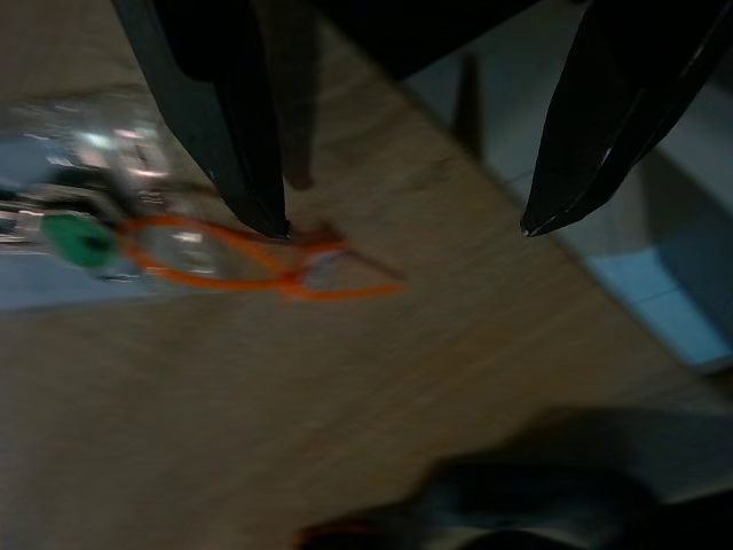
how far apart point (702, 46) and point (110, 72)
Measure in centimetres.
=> 10.9 cm.
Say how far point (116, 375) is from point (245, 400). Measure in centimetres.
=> 5.1 cm.
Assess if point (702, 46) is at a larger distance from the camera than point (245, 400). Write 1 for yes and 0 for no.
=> 0
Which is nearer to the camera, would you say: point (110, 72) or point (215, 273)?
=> Point (110, 72).
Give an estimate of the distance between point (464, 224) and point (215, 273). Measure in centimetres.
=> 7.7 cm.
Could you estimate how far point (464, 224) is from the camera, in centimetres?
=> 13.5 cm.
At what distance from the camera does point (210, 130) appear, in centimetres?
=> 7.1 cm.
